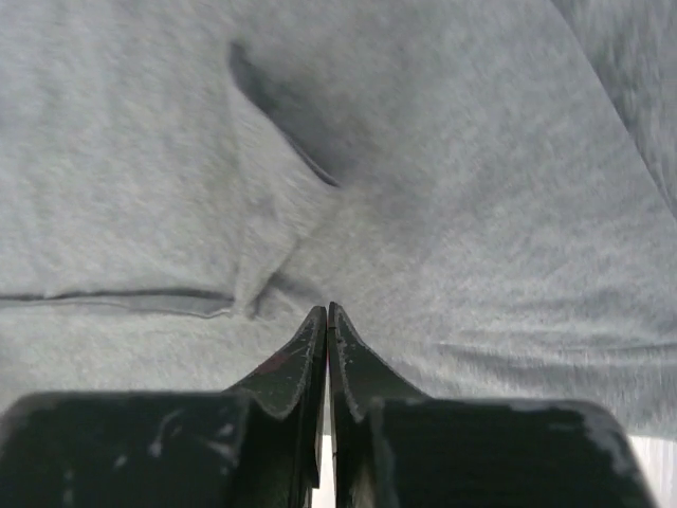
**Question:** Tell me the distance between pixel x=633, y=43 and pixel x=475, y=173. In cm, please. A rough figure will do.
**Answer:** Roughly 6 cm in a straight line.

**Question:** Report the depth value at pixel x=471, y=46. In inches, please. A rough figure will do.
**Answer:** It's roughly 6 in from the lens.

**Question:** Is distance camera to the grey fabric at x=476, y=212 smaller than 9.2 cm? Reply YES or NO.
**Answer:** NO

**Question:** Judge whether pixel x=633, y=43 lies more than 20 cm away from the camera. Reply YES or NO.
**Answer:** NO

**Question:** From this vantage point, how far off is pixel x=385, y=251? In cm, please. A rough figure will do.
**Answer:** It's 19 cm away.

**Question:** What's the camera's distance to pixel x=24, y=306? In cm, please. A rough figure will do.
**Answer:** About 27 cm.

